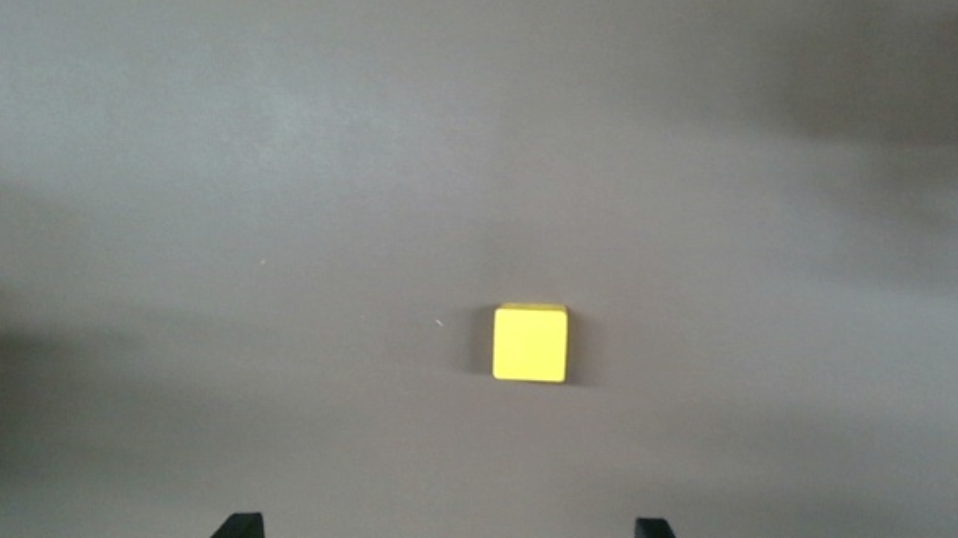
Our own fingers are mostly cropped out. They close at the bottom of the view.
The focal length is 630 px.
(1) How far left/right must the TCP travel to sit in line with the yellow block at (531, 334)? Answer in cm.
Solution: 3.7 right
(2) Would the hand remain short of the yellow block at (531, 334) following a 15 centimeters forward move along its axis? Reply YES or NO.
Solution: YES
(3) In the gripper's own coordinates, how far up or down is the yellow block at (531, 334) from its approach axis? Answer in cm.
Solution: 0.8 up
